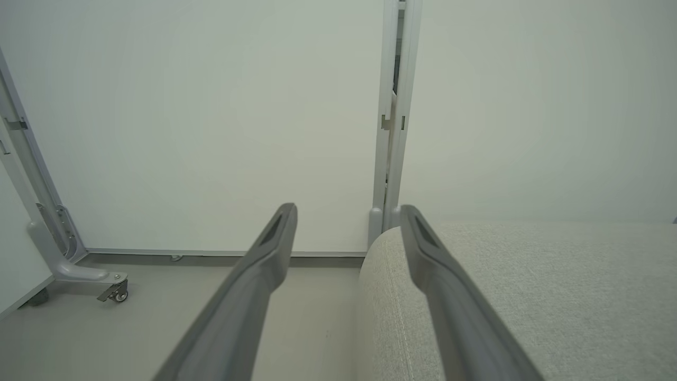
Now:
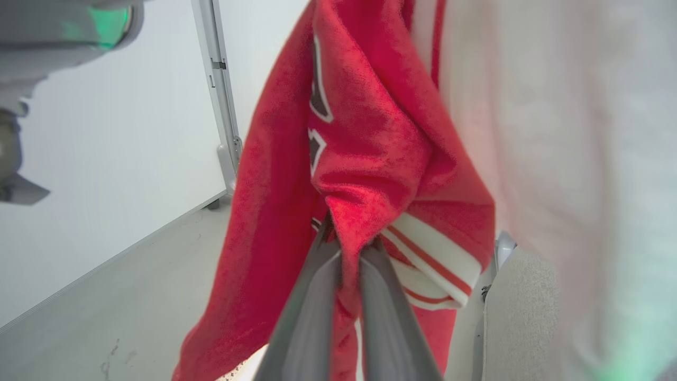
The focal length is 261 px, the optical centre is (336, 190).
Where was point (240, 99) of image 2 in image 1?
[55, 160]
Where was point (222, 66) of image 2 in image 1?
[23, 126]
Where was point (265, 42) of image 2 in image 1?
[73, 92]
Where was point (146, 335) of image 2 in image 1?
out of view
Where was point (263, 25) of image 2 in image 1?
[67, 75]
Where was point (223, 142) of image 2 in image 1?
[36, 218]
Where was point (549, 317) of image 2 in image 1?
[377, 328]
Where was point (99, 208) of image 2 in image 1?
out of view
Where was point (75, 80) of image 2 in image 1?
out of view
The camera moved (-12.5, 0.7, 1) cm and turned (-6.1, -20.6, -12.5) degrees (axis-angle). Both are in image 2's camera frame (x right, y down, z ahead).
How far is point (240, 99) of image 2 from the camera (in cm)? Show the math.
Match in image 1: (55, 160)
Lens distortion: too large to triangulate
Depth ~ 90.1 cm
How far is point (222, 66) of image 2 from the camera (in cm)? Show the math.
Match in image 1: (23, 126)
Lens distortion: too large to triangulate
Depth ~ 86.0 cm
